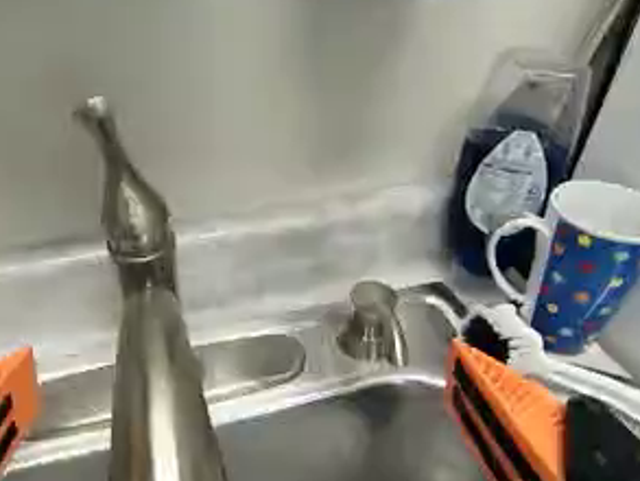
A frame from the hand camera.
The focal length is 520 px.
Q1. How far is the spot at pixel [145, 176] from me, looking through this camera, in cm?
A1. The depth is 43.5 centimeters.

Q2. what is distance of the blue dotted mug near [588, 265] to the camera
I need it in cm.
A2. I'd estimate 44.9 centimeters.

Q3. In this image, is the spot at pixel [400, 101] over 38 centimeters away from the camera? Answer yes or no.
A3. Yes

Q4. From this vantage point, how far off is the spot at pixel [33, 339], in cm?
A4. The depth is 44.6 centimeters.

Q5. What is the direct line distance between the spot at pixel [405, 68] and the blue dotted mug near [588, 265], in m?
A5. approx 0.219 meters

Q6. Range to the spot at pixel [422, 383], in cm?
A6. The spot at pixel [422, 383] sits about 48.2 centimeters away.

